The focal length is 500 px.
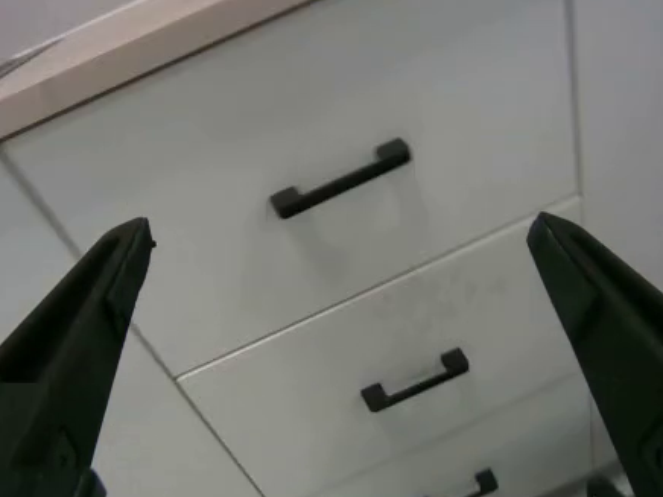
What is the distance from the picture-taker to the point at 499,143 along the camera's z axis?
34.9 centimetres

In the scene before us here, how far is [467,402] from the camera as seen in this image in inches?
18.48

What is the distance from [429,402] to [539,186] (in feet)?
0.695

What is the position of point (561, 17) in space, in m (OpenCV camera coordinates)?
(0.143, -0.143, 0.318)

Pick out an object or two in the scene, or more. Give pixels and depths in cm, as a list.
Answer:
- drawer handle (342,183): 32.0 cm

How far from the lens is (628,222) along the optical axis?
0.420 metres

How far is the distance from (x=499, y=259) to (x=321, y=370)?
166 millimetres

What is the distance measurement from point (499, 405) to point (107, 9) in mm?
461

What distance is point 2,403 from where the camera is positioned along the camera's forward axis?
0.072 m

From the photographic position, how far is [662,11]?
0.335 metres

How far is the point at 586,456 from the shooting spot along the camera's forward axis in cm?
57.9

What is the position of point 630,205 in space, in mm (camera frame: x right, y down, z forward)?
(240, -34, 410)

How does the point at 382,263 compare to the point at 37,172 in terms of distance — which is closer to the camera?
the point at 37,172

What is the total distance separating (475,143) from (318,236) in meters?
0.123

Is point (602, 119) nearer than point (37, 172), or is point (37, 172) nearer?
point (37, 172)

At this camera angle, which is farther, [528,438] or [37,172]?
[528,438]

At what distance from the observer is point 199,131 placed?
0.288 m

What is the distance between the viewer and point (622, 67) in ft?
1.140
